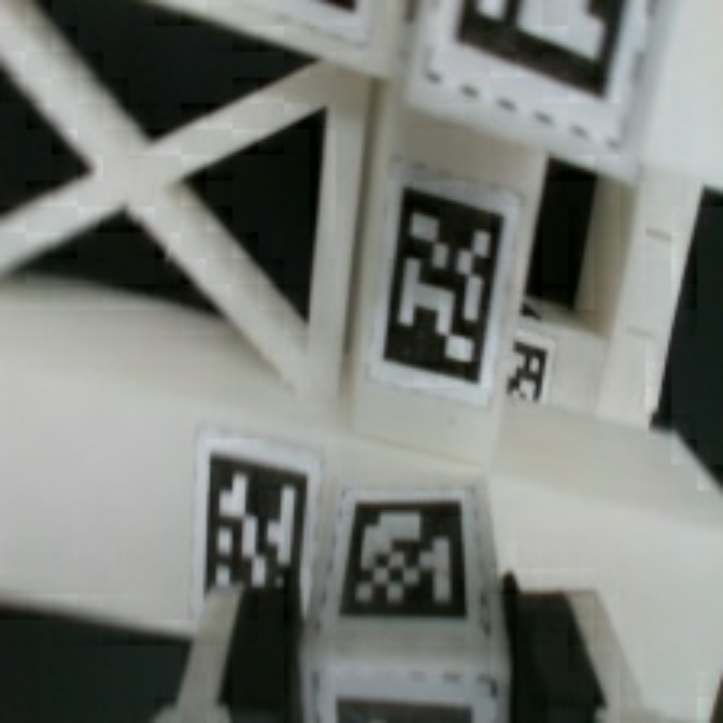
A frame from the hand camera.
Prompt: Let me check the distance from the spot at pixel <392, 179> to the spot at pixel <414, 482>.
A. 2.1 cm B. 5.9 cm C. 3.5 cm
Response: C

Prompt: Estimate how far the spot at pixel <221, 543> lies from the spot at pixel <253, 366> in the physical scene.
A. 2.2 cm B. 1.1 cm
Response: A

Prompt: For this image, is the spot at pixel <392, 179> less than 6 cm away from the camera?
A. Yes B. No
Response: B

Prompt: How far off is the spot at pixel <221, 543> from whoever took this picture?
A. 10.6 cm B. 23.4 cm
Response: A

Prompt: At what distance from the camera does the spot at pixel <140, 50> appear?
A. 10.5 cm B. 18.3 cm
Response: B

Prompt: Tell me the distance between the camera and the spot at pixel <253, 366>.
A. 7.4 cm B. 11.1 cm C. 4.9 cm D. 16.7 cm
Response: B

